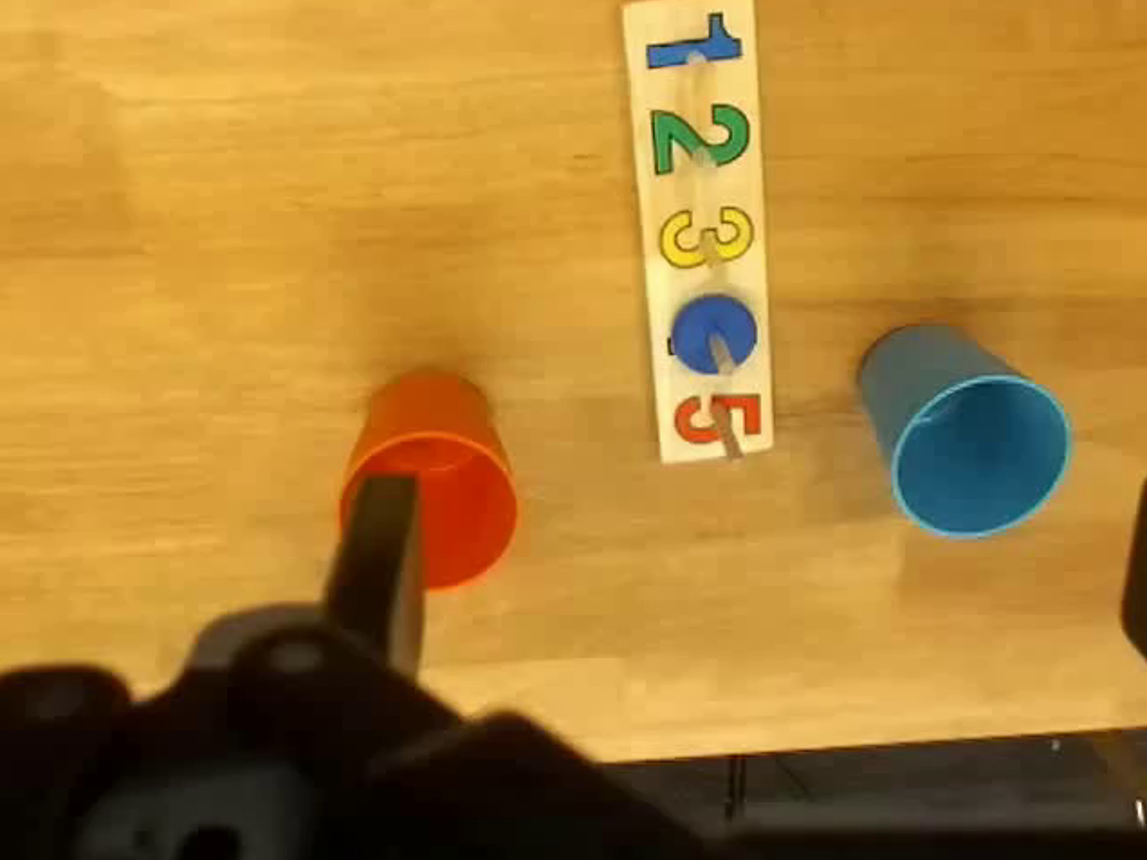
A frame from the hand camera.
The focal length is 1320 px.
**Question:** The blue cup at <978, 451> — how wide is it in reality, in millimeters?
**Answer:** 98 millimeters

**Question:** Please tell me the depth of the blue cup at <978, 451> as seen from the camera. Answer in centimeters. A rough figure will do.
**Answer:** 61 centimeters

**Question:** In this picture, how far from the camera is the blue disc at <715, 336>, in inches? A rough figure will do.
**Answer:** 24 inches

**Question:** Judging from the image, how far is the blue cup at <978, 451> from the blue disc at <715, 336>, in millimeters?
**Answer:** 133 millimeters

